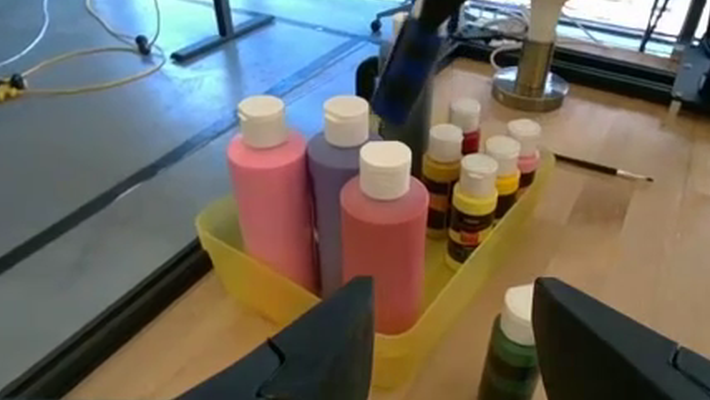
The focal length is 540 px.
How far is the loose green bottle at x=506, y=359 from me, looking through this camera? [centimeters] 29.6
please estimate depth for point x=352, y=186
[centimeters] 29.7
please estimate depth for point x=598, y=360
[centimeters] 7.4
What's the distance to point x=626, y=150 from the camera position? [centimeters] 58.6
